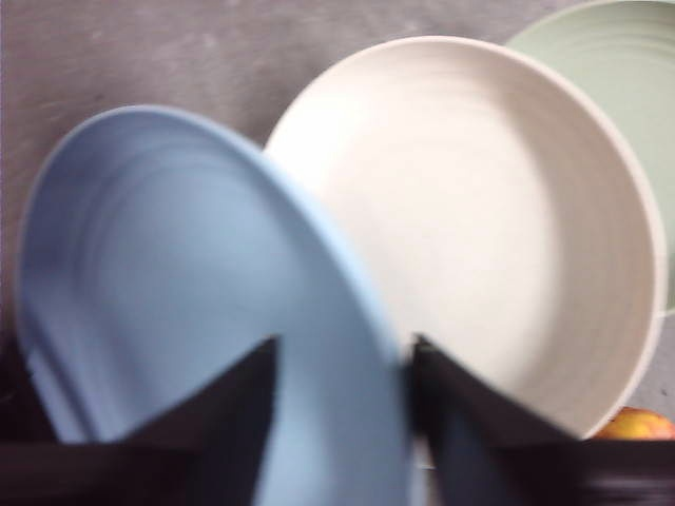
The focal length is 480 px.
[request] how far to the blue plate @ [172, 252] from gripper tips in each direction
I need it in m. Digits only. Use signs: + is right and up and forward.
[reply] -0.065, +0.009, +0.055
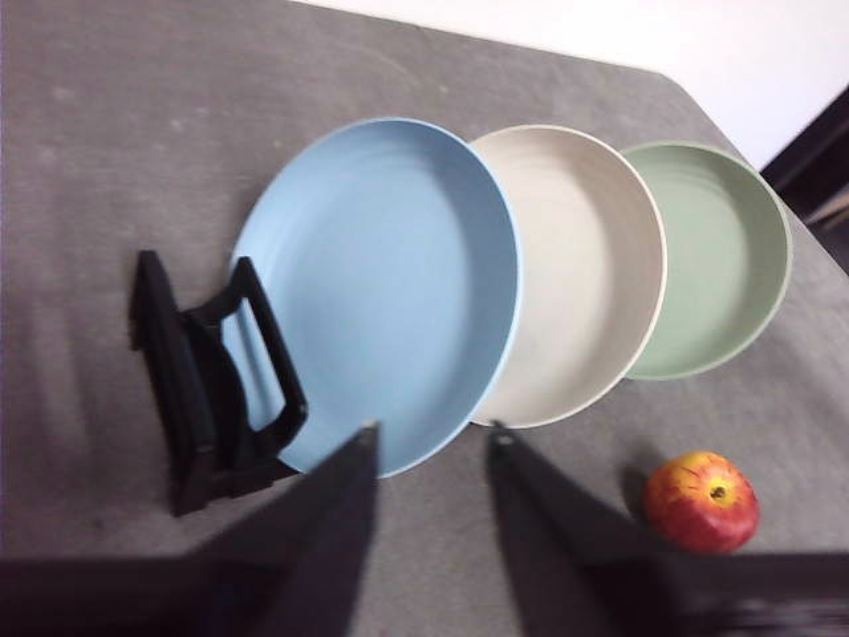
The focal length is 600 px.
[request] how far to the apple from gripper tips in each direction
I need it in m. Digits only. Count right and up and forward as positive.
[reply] +0.181, -0.190, +0.228
